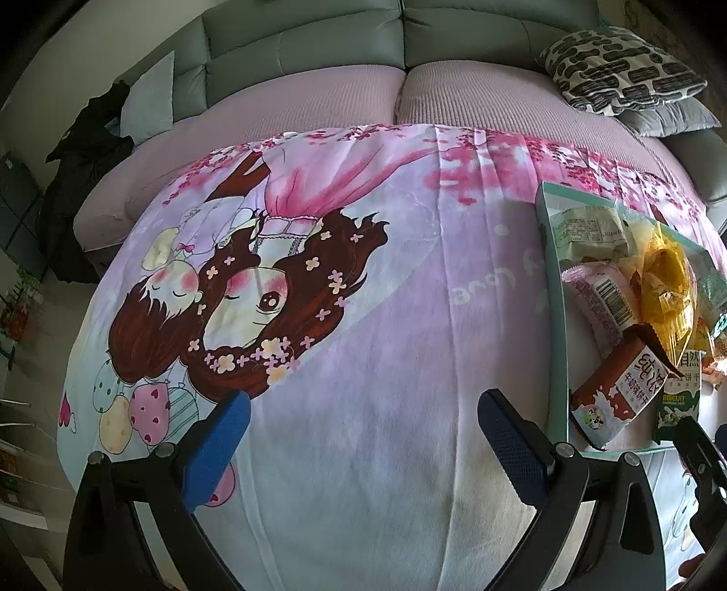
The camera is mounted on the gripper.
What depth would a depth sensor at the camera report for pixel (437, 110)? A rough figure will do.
I'd estimate 37 cm.
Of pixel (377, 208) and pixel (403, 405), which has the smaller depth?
Pixel (403, 405).
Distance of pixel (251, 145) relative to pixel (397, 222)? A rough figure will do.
Estimated: 32 cm.
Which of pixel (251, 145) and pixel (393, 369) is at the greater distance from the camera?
Pixel (251, 145) lies farther out.
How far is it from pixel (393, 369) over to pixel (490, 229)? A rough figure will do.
I'd say 15 cm.
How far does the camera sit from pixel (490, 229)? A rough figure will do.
The camera is 22 cm from pixel (490, 229).
